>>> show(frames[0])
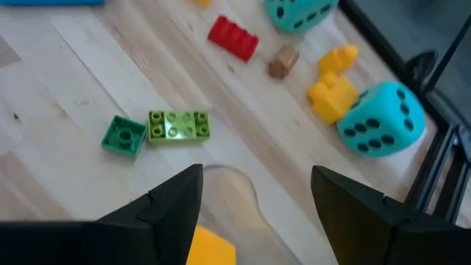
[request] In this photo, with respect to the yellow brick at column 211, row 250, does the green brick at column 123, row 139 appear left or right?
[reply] left
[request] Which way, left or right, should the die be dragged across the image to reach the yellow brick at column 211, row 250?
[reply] left
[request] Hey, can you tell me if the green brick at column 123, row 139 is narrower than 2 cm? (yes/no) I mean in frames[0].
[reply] no
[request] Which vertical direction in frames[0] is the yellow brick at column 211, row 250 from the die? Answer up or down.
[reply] down
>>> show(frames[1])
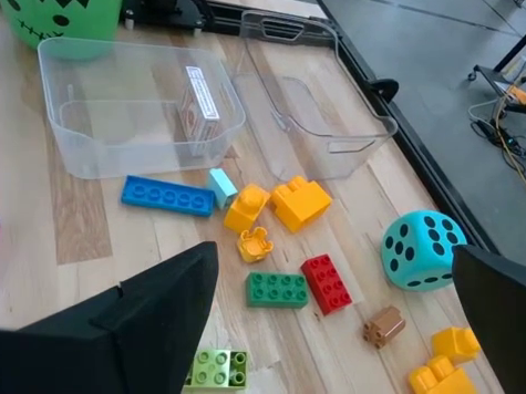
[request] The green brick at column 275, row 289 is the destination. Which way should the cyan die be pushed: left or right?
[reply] left
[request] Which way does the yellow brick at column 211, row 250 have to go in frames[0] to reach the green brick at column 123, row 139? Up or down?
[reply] up
